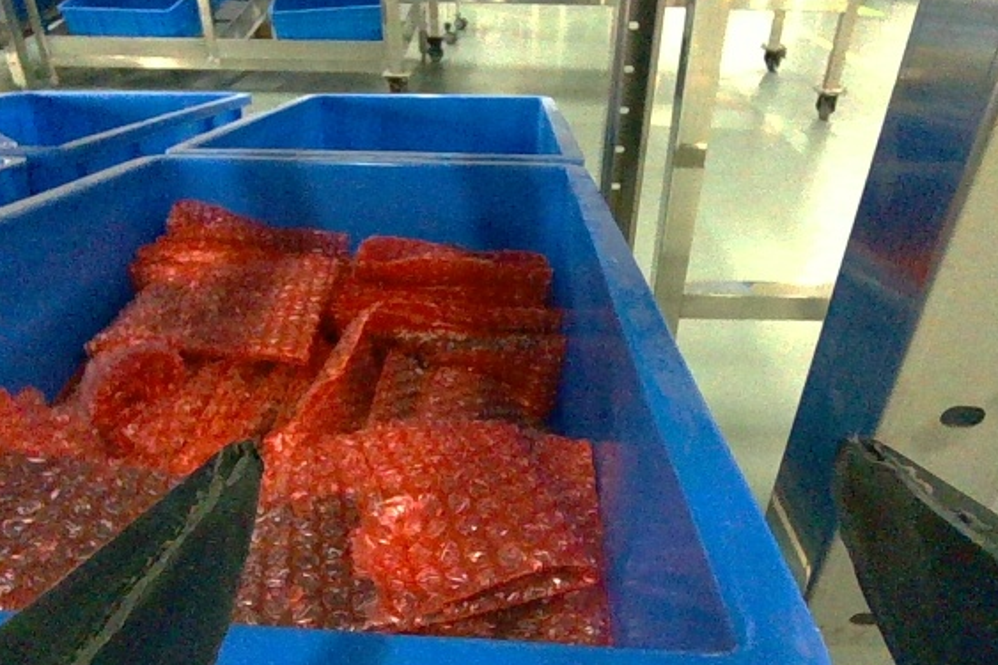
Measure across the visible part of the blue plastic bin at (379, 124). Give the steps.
Actual size: about 34.4 cm
Endpoints: (240, 121), (570, 129)
Apparent size = sqrt((570 - 240)^2 + (129 - 121)^2) = 330 px
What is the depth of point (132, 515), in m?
0.262
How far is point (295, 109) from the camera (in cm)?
88.8
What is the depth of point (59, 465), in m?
0.281
